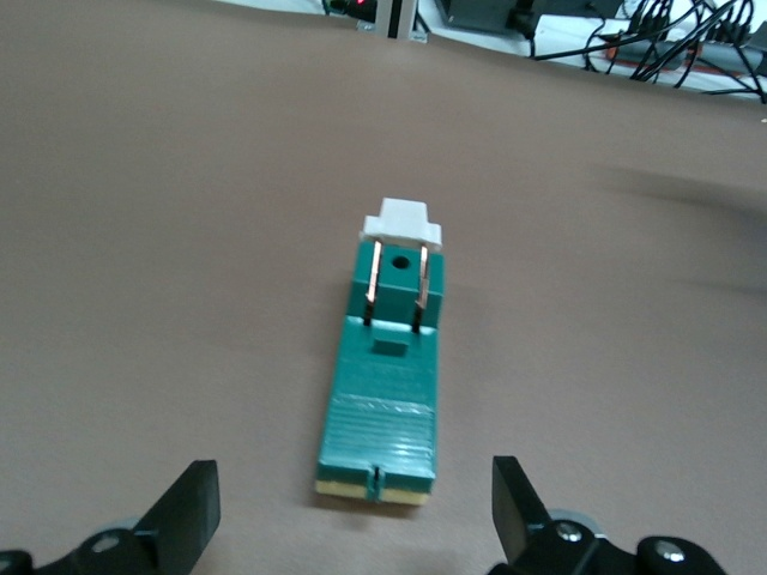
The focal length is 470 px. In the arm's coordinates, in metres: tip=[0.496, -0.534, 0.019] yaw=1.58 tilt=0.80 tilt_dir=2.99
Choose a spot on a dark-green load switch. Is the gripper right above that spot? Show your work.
Dark-green load switch: pixel (379, 440)
Spot straight below the gripper: (358, 468)
Gap right in the image ≈ 0.008 m
Gap up in the image ≈ 0.010 m
Image right, in the arm's axes = (cos(yaw), sin(yaw)) = (cos(1.58), sin(1.58)) = (-0.009, 1.000)
Image up, in the arm's axes = (-sin(yaw), cos(yaw)) = (-1.000, -0.009)
Move = gap right × image right + gap up × image up = 0.008 × (-0.009, 1.000) + 0.010 × (-1.000, -0.009) = (-0.010, 0.008) m
New position = tip + move = (0.496, -0.534) + (-0.010, 0.008) = (0.486, -0.526) m
Distance to move = √((-0.010)² + 0.008²) = 0.013 m
Lined up (within 0.02 m)? 0.013 < 0.02, so yes
